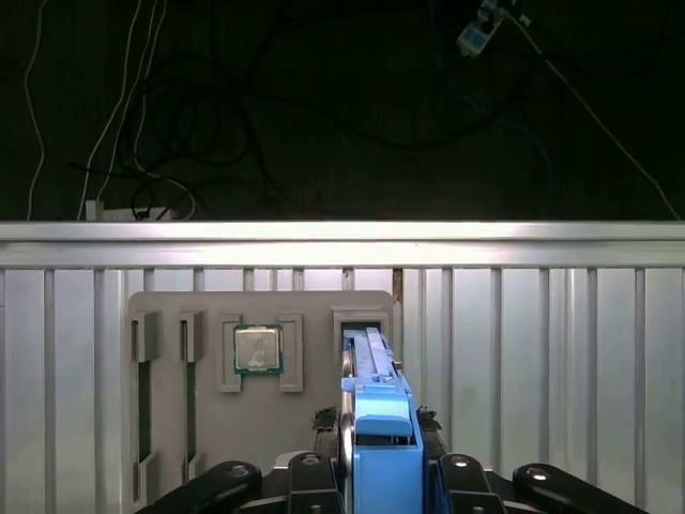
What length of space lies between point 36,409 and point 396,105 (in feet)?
3.524

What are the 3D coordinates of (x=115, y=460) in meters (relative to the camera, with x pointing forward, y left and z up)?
(0.336, 0.182, -0.159)

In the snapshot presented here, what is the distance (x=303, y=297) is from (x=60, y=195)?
115.2cm

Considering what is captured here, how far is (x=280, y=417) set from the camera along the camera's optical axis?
0.331 metres

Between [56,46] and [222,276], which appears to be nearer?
[222,276]

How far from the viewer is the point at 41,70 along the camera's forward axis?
1.177 m

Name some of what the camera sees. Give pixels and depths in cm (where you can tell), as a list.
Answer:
- grey holder tray (310,408)
- disk (367,353): 20.3 cm
- processor chip (258,349): 31.9 cm

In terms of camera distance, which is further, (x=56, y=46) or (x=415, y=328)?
(x=56, y=46)

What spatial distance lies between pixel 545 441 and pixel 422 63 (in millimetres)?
1080

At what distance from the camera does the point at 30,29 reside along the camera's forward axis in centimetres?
117.7

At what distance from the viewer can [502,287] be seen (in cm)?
34.3

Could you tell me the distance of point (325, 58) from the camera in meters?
1.160

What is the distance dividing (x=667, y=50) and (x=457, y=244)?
51.69 inches

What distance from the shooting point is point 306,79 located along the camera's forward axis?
1.162 metres

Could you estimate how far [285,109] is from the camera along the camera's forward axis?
3.820 feet

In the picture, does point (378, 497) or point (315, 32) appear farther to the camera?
point (315, 32)

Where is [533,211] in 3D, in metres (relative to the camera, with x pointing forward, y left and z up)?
(1.182, -0.536, 0.142)

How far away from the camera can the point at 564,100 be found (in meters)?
1.178
